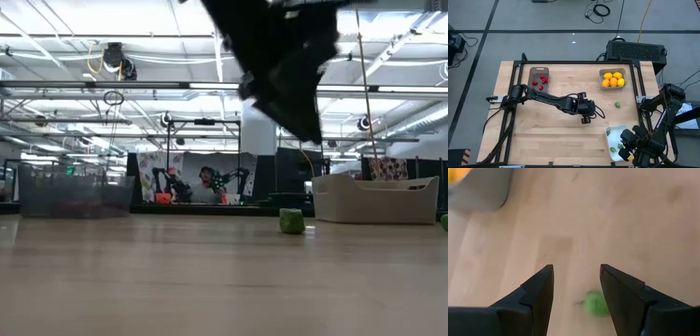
In the wrist cam view, is the green pepper seen at (595, 303) up or down from where the gripper points, and by how much? Answer: Down by 60 millimeters
How far must the jaws travel forward to reach the level of the green pepper seen at (595, 303)? Answer: 45 millimeters
so is the green pepper seen at (595, 303) left of the tool tip or what
Yes or no? Answer: No
